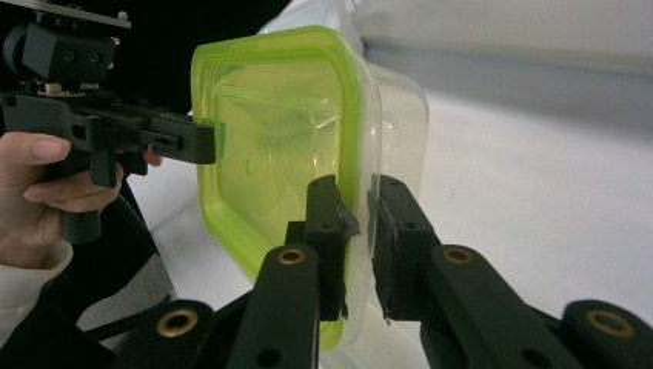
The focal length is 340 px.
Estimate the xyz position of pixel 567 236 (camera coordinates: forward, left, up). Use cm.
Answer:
(16.8, -12.2, -2.6)

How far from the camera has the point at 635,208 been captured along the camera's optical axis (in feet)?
0.523

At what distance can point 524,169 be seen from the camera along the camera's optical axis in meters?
0.197

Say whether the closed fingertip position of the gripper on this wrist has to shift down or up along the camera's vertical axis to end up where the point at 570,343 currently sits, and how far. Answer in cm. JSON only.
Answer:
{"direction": "down", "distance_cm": 2.0}

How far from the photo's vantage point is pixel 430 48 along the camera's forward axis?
0.289m

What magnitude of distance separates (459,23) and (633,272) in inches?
8.47

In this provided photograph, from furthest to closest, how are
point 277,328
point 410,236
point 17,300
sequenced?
1. point 17,300
2. point 410,236
3. point 277,328

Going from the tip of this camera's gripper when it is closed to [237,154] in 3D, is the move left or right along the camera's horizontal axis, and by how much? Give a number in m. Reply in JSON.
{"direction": "left", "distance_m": 0.062}

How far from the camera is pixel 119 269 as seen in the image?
1306mm

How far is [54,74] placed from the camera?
7.92 inches

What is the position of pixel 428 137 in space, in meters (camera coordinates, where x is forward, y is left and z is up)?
(0.247, -0.076, 0.034)

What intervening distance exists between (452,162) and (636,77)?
0.110 metres

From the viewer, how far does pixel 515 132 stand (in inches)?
8.37

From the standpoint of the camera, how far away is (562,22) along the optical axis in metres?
0.220

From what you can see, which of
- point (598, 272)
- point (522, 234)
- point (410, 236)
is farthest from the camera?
point (522, 234)

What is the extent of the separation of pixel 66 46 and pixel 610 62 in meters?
0.323

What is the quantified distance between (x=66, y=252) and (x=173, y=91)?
2.706 ft

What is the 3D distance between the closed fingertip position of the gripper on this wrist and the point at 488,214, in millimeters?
119

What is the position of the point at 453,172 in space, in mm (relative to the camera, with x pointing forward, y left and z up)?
(220, -84, 7)

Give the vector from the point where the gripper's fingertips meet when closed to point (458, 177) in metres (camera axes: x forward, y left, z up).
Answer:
(0.105, -0.077, 0.011)

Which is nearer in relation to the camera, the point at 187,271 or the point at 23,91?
the point at 23,91

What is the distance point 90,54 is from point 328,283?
0.232 m

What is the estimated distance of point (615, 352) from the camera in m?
0.048

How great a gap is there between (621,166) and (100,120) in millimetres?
281

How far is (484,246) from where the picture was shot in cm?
18.6

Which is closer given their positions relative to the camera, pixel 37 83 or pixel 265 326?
pixel 265 326

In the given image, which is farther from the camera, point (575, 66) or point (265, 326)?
point (575, 66)
